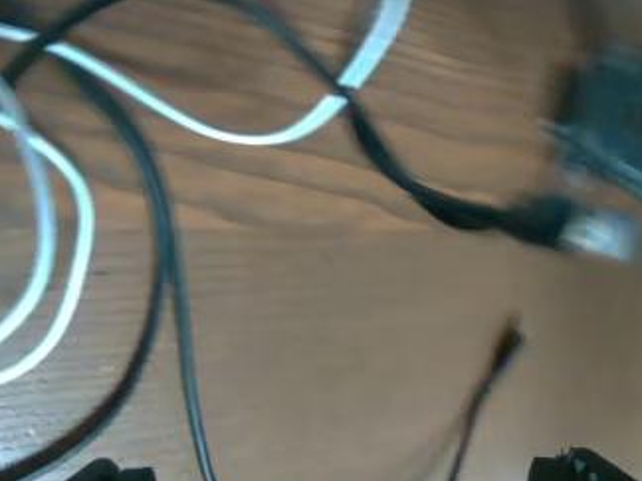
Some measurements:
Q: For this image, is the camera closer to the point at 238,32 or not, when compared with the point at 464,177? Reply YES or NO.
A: YES
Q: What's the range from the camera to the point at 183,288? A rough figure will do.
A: 26 cm
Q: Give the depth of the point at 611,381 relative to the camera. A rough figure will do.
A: 42 cm
